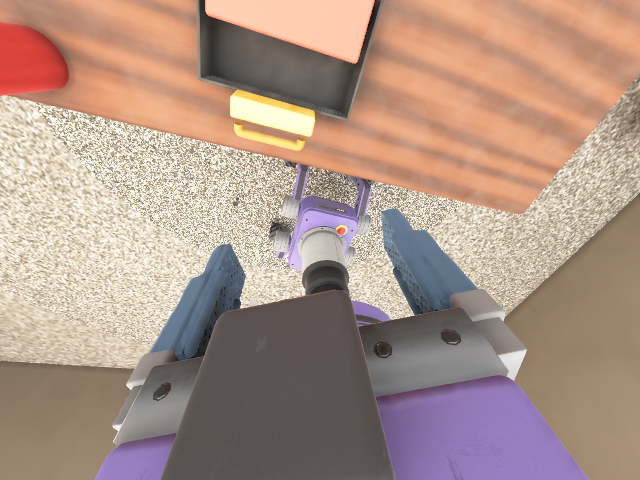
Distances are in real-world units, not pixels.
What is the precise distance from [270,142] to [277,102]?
0.163 ft

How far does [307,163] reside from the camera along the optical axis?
432 millimetres

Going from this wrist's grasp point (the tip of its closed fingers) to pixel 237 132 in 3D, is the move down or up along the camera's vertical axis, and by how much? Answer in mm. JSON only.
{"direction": "up", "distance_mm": 132}

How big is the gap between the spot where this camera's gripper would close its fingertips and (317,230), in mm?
790

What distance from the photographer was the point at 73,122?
1038 millimetres

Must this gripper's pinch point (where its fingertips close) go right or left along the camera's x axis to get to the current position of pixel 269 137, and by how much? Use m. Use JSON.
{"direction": "left", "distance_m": 0.055}

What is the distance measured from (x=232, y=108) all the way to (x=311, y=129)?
3.72 inches

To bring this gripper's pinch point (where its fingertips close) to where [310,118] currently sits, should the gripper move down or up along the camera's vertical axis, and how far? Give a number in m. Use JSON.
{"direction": "up", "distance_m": 0.150}

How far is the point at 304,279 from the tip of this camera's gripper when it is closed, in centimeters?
68.7

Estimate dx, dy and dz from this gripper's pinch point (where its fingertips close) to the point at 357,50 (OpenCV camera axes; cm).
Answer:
(5.1, -22.8, 13.2)

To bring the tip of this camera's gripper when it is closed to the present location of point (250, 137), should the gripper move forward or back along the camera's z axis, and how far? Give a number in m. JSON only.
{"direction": "forward", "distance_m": 0.139}

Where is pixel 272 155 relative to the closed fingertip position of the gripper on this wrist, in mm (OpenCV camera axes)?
(-75, -148, 263)

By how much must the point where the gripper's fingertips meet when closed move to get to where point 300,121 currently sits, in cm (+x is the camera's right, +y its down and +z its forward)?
(-1.7, -14.7, 13.9)

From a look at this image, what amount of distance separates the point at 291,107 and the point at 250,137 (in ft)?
0.205

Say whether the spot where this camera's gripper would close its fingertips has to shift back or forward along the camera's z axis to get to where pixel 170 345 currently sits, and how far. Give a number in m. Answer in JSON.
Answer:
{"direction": "back", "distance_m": 0.066}

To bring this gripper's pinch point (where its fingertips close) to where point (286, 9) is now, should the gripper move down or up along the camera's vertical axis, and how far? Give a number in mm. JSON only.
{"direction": "up", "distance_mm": 253}

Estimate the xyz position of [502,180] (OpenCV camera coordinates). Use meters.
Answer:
(0.353, -0.115, 0.474)

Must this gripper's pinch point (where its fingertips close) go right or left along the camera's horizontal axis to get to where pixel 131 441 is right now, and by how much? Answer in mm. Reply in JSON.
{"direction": "left", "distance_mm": 38}

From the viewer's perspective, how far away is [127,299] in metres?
1.671

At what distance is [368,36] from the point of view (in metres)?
0.301
